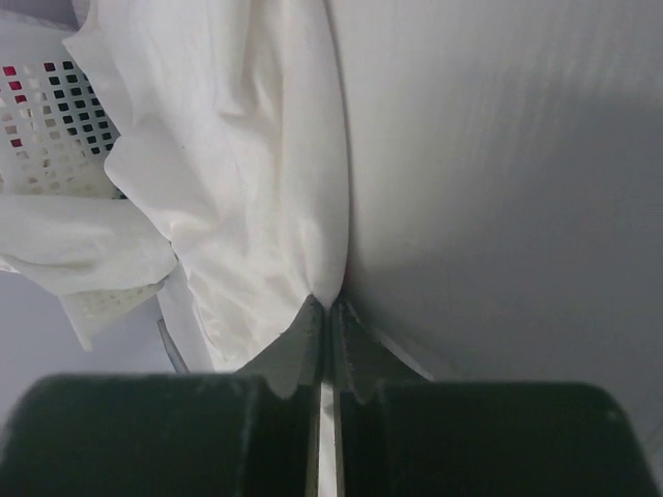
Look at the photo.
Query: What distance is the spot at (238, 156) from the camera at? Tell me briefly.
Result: Close to 0.145m.
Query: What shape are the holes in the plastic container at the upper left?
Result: Roughly square
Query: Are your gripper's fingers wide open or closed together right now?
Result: They are closed together, or very nearly so, at the tips.
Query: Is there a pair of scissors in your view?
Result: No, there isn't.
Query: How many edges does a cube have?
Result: A cube has twelve edges.
